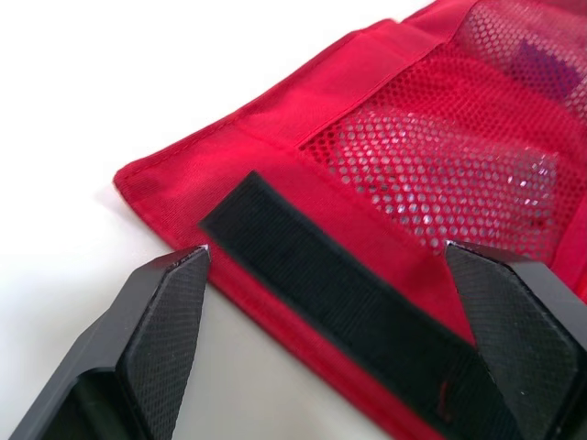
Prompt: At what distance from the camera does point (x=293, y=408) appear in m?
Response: 0.091

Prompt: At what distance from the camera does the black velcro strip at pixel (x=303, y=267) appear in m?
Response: 0.104

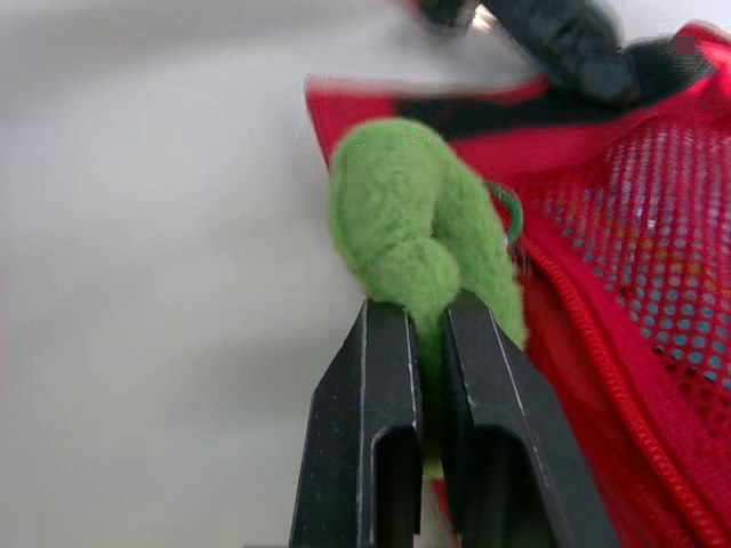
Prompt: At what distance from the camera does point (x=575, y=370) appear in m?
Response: 0.107

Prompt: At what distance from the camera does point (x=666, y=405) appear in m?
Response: 0.098

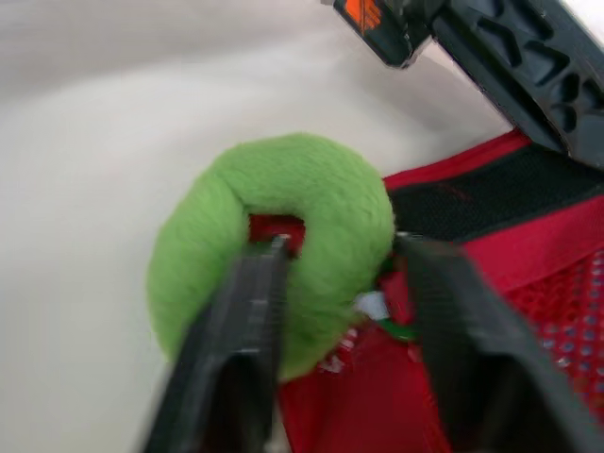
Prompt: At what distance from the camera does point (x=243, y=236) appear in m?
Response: 0.098

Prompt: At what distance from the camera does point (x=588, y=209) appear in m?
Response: 0.107

